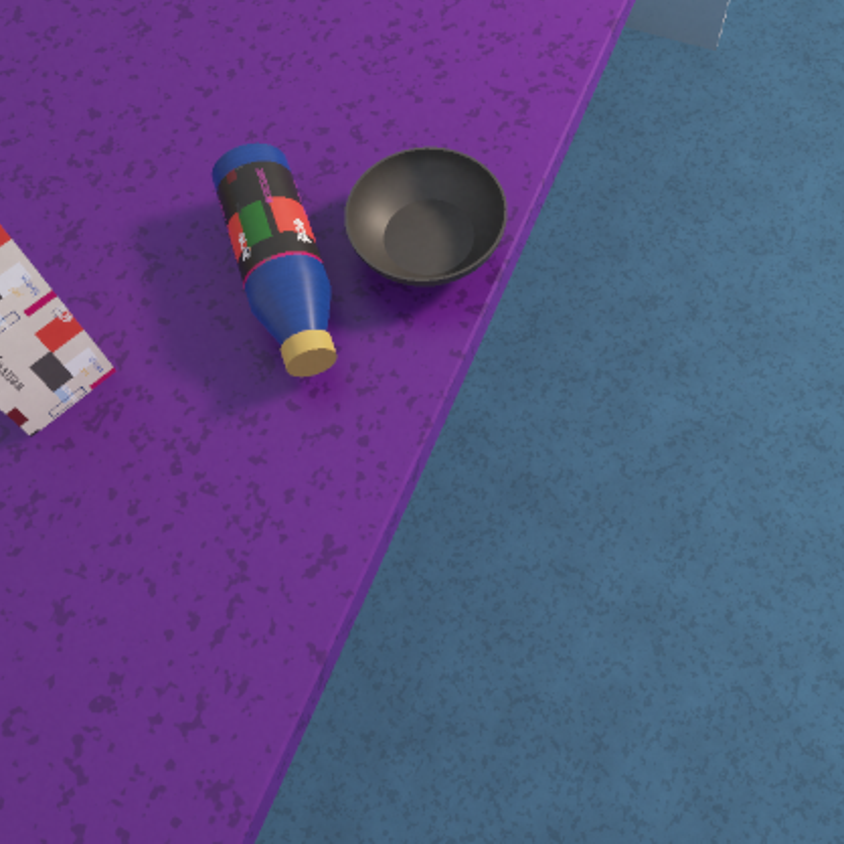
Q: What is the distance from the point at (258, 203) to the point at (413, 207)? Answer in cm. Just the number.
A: 10.4
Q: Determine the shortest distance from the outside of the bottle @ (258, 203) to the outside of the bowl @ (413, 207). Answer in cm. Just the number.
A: 2.0
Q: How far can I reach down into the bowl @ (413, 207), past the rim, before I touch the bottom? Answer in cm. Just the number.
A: 2.7
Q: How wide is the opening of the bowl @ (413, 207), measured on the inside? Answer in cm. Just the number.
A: 9.7
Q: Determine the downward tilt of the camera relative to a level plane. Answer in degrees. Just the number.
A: 66
